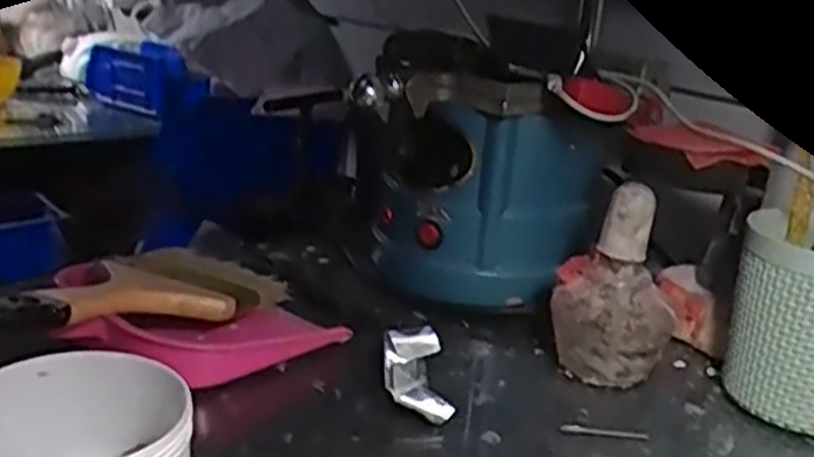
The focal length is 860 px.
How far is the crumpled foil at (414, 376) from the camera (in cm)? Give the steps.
Endpoints: (412, 327), (435, 425)
Actual size ≈ 5.7 cm
Size in the image = √((435 - 412)² + (425 - 327)²) = 101 px
Depth = focal length × actual size / size in the image = 860 × 5.7 / 101 = 48.5 cm
